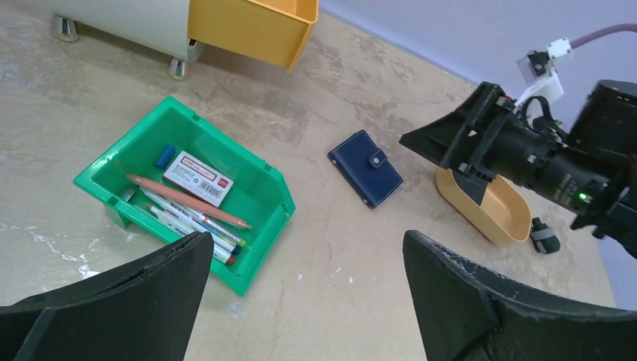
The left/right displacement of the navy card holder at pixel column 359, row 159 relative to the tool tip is 61 millimeters to the right.
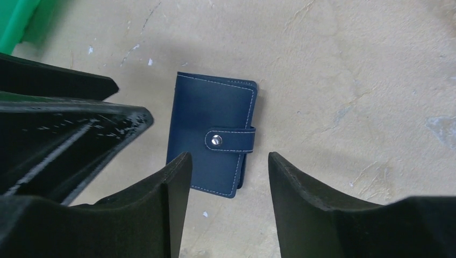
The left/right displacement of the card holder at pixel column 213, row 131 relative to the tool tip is 15 millimeters to the left.
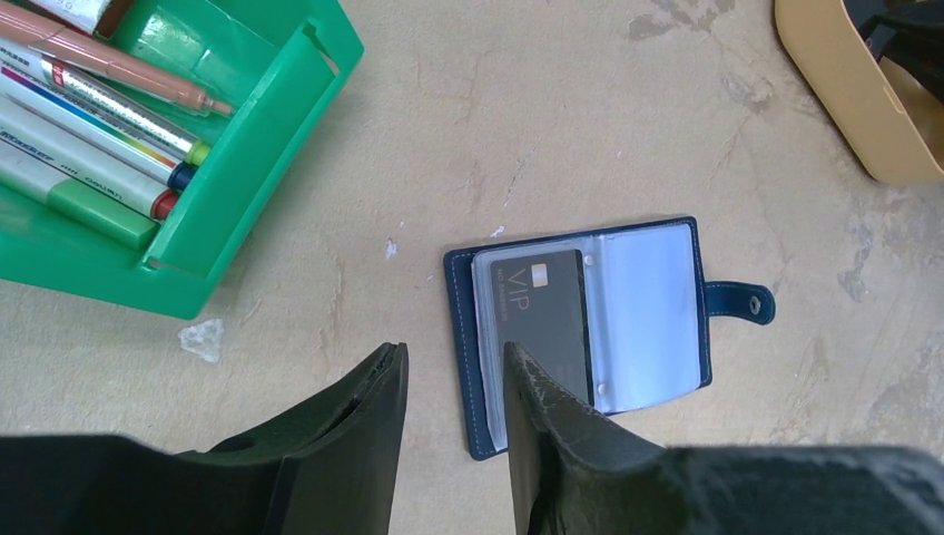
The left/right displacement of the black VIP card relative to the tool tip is 37 millimeters to the right.
